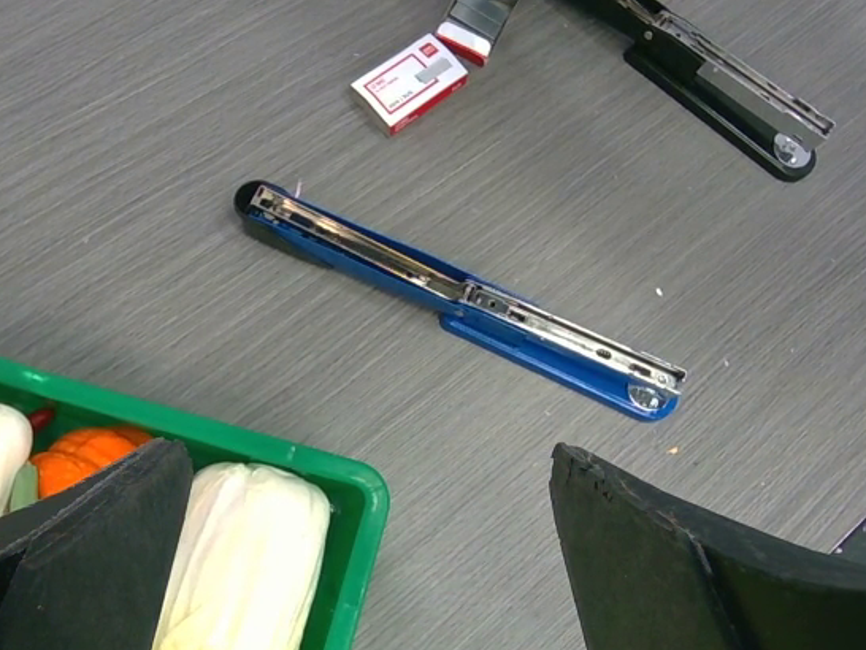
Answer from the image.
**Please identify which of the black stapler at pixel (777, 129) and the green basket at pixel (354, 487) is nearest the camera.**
The nearer one is the green basket.

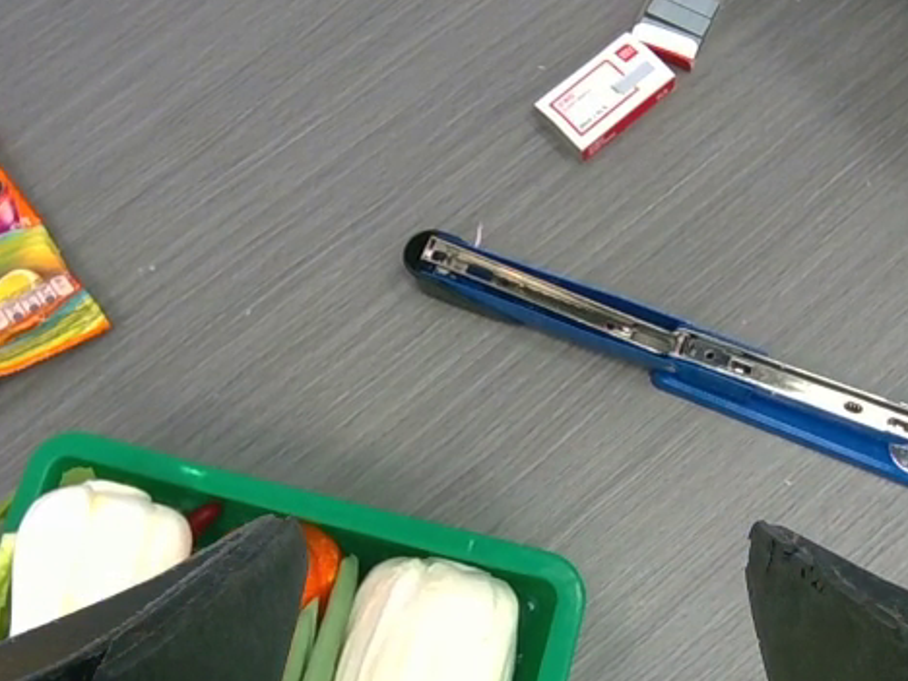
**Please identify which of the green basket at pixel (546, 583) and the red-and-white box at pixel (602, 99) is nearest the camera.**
The nearer one is the green basket.

